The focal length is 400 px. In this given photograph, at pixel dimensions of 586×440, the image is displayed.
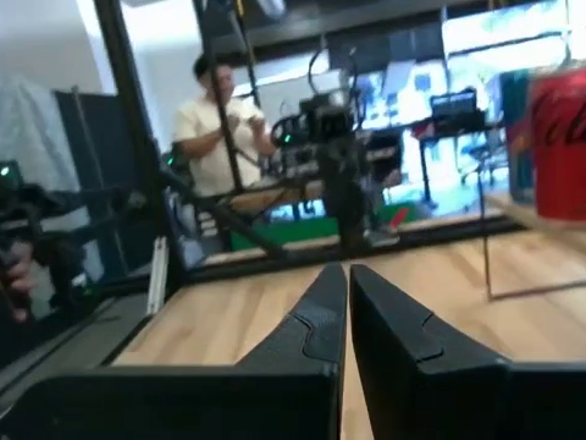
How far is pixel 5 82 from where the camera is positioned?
2.844 meters

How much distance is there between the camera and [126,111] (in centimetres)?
74.3

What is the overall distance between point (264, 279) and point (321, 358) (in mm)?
720

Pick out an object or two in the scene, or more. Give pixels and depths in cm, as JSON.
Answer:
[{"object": "blurred person", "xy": [198, 125], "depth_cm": 207.8}]

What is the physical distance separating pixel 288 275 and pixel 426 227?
1.000ft

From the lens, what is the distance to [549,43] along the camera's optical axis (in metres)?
4.067

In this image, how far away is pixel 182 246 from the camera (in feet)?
2.680

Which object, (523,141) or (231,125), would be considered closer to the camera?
(523,141)

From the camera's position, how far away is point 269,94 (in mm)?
3173

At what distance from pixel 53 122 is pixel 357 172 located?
3.300 m

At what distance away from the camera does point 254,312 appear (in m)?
0.633

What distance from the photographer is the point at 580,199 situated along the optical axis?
11.42 inches

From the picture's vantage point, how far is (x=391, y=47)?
4201mm

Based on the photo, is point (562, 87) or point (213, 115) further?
point (213, 115)

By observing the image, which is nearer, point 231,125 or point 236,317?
point 236,317

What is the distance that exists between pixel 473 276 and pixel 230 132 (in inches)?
64.85

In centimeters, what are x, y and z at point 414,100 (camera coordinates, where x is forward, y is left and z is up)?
(429.4, -133.5, 130.6)

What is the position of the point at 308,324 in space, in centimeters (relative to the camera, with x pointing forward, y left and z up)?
(7.1, -0.3, -1.9)
